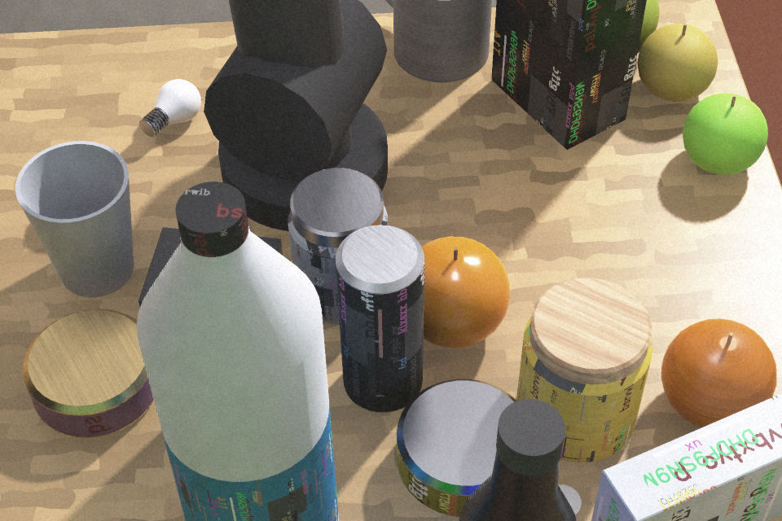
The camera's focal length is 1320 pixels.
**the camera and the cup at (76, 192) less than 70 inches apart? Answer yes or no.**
Yes

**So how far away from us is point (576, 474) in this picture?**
32.9 inches

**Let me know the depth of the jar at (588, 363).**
30.2 inches

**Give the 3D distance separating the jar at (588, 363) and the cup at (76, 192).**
15.3 inches

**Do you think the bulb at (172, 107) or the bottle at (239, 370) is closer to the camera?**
The bottle

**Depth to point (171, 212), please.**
38.7 inches

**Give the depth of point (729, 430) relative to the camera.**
30.0 inches

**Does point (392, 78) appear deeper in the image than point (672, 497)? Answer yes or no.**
Yes

